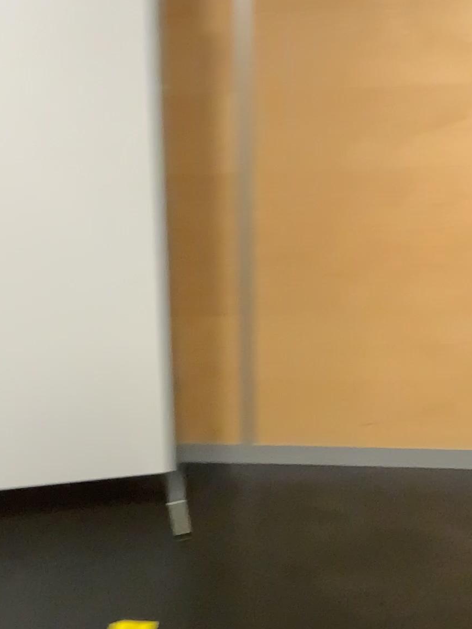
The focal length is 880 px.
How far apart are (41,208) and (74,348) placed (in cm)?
45

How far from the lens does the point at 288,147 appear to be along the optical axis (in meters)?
2.91

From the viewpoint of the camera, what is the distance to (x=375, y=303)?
120 inches

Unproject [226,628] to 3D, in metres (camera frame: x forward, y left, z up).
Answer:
(2.31, 0.02, -0.83)

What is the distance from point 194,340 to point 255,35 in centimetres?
103

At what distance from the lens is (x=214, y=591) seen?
2470mm

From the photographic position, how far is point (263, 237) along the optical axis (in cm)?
300

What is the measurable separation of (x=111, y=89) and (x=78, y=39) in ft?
0.53

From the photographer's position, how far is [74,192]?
257 cm

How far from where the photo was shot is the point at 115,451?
2.85 meters

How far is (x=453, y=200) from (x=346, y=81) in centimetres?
52

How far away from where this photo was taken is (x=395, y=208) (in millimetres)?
2946

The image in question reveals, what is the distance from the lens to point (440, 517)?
112 inches

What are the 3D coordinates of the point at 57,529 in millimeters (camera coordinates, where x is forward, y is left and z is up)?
(2784, 573, -694)

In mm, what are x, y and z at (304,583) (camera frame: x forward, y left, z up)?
(2507, -195, -765)

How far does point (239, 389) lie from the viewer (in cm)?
318
